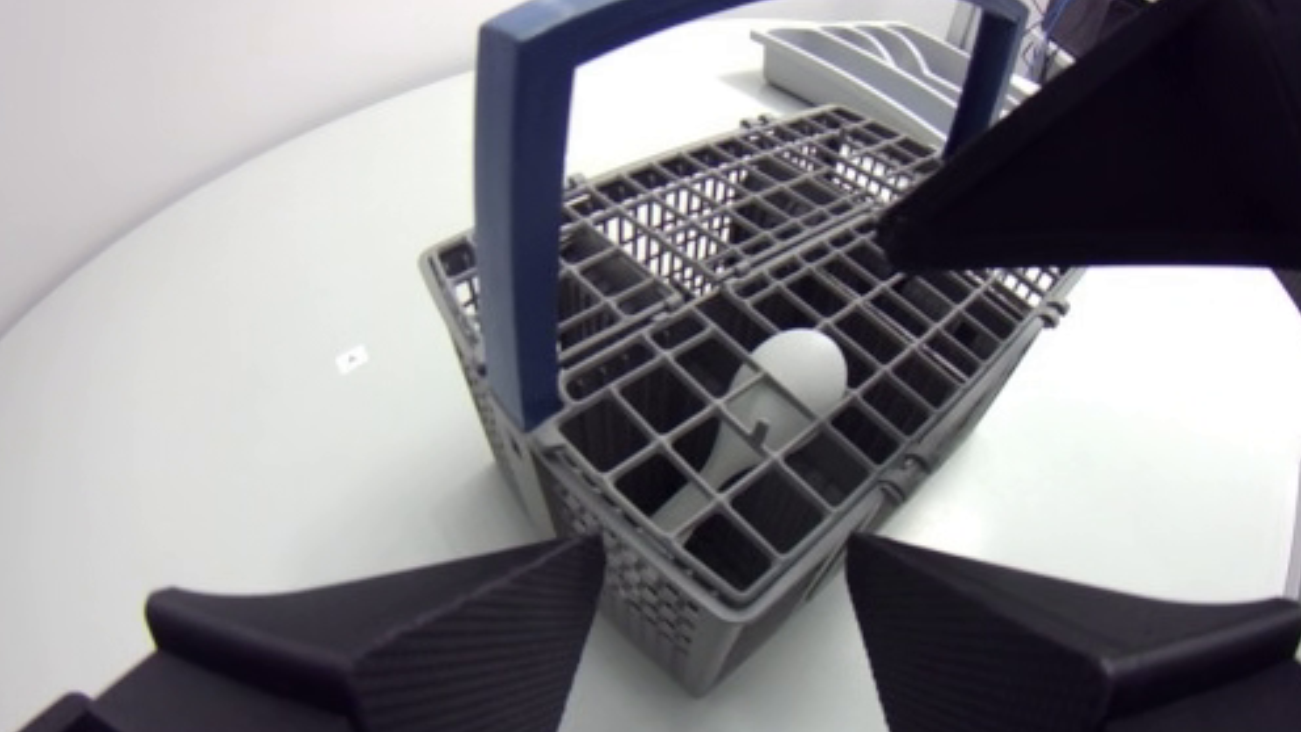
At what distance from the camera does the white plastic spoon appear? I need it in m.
It's roughly 0.152 metres from the lens.

